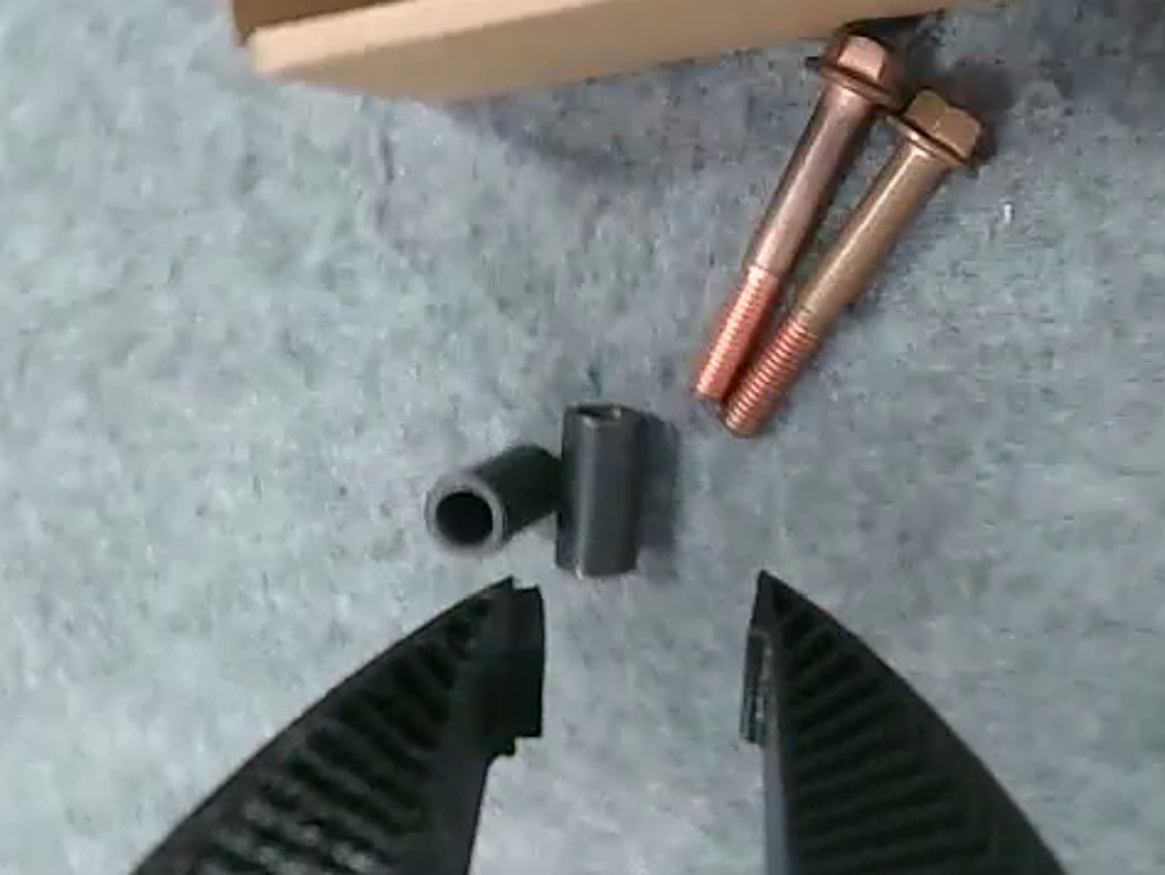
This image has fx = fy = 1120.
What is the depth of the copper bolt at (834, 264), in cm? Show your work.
True size ~ 6.8 cm
Endpoints: (725, 407), (953, 110)
Apparent size = sqrt((953 - 725)**2 + (407 - 110)**2) = 374 px
Depth = focal length * true size / apparent size = 1120 * 6.8 / 374 = 20.4 cm
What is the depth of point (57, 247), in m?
0.26
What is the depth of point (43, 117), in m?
0.25
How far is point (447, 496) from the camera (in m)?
0.21
